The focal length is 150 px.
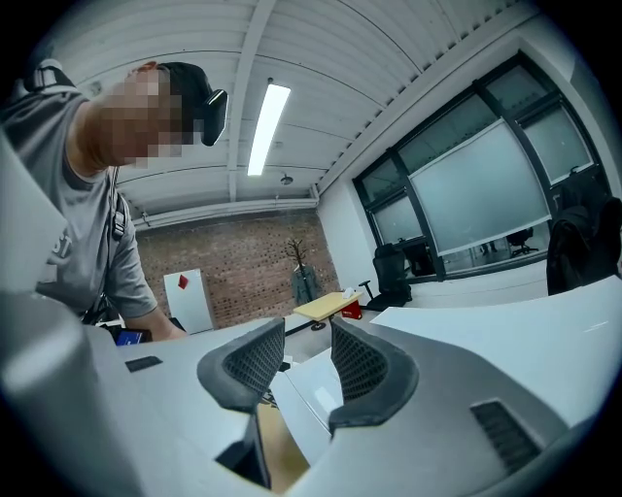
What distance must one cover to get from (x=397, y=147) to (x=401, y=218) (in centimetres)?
123.4

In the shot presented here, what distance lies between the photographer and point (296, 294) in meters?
2.806

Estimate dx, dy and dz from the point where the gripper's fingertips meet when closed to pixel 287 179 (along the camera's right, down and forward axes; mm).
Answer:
(-323, -1132, 2066)

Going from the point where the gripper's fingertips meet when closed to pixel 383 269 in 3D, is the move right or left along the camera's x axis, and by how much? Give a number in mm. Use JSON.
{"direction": "right", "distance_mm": 1164}

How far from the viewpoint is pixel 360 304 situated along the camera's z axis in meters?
2.883

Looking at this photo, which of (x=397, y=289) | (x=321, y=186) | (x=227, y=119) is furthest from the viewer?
(x=321, y=186)

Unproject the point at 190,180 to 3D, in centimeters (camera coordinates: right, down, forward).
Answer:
(-188.7, -109.5, 188.4)

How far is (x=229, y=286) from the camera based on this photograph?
2473 millimetres

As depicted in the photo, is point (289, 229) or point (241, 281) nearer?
point (241, 281)

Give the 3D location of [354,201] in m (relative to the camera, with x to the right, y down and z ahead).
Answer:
(0.884, -0.897, 2.698)

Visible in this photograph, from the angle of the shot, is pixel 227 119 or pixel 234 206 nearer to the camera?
pixel 227 119

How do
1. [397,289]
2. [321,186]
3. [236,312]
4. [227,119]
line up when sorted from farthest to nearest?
[321,186], [236,312], [397,289], [227,119]

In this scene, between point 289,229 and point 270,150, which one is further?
point 289,229

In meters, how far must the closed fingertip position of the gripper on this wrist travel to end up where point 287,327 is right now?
3.048

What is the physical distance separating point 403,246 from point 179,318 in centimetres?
355.8

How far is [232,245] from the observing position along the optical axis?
105.06 inches

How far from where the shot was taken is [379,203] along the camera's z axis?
2481 mm

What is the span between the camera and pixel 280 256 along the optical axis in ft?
9.897

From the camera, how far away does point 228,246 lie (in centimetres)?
263.6

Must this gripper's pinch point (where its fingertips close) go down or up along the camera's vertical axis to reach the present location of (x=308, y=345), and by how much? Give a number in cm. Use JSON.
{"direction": "down", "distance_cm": 151.2}

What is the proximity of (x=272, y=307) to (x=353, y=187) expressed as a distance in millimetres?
2869

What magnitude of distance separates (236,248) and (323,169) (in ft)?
7.636

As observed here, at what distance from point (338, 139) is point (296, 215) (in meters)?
1.868

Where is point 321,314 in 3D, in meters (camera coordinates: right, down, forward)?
(0.118, 0.606, 1.280)

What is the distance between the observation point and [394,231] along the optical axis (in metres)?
2.400

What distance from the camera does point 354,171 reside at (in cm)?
259.5

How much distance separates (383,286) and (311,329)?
5.233 ft
